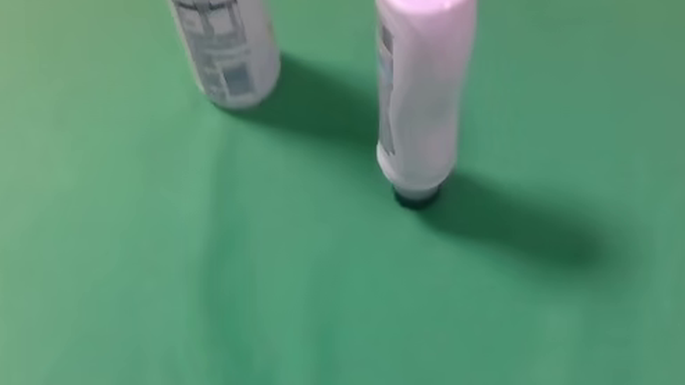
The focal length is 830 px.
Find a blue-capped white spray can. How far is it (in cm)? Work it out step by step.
Pixel: (220, 32)
Endpoints: (183, 42), (271, 22)
Size in the image = √((271 - 183)² + (42 - 22)²) = 90 px
True size ≈ 4.6 cm
Distance from the camera = focal length × true size / size in the image = 830 × 4.6 / 90 = 42.4 cm
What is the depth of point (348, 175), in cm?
45.0
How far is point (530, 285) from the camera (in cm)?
41.4
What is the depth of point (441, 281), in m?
0.42
